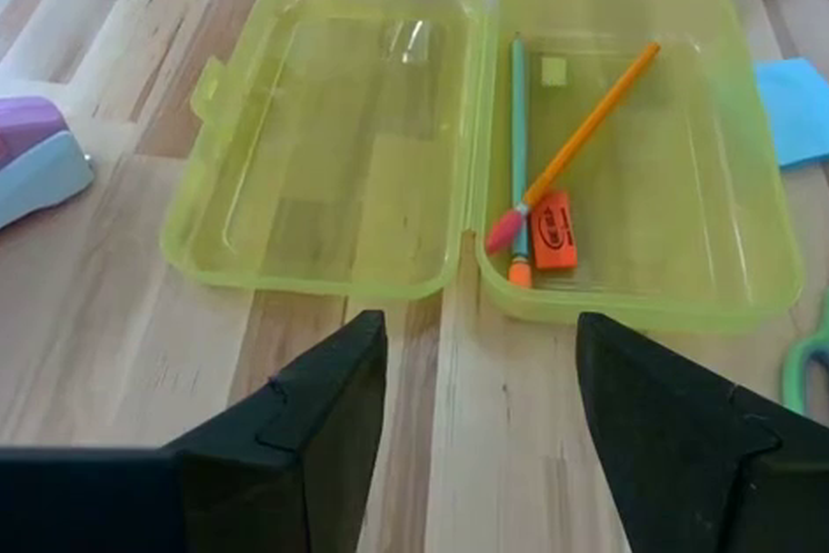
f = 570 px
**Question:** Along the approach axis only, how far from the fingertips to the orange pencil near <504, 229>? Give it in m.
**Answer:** 0.166 meters along the approach axis.

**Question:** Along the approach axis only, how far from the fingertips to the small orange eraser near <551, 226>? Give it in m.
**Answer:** 0.175 meters along the approach axis.

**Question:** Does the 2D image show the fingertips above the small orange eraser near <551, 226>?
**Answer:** No.

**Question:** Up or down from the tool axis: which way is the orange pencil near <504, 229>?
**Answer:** Move down.

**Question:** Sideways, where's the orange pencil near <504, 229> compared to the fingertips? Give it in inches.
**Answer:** It's 0.8 inches to the right.

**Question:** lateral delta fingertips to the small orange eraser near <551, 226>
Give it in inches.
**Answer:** That's 1.8 inches to the right.

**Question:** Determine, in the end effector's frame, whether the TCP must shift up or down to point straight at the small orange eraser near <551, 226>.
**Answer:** Go down.

